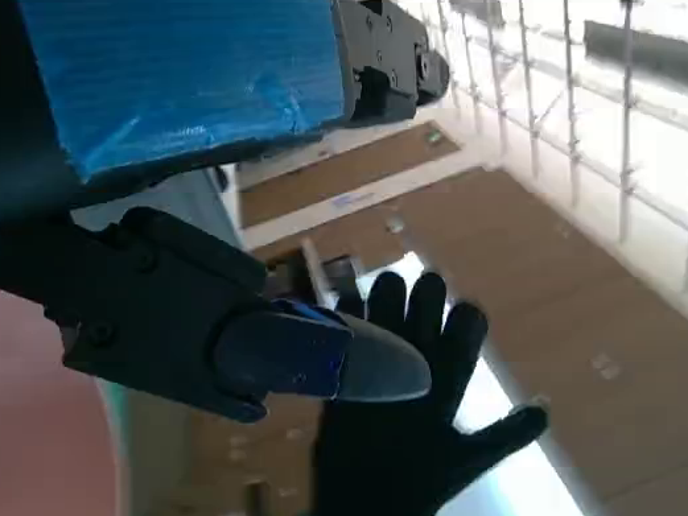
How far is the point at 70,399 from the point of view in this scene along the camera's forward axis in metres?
0.338

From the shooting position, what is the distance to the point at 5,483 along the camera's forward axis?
31.9 centimetres

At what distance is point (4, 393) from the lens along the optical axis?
0.322m

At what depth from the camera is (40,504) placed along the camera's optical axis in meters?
0.321

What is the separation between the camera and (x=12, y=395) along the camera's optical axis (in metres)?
0.325

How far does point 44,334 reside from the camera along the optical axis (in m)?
0.320

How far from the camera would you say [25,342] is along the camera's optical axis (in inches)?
12.48

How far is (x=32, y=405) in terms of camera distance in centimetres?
33.1

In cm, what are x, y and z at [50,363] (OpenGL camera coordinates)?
(-18.3, -6.6, -32.9)

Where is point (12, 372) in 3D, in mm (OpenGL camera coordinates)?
(-202, -70, -321)

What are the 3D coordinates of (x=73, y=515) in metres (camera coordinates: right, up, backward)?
(-0.164, -0.156, -0.322)

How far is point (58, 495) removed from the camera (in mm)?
327
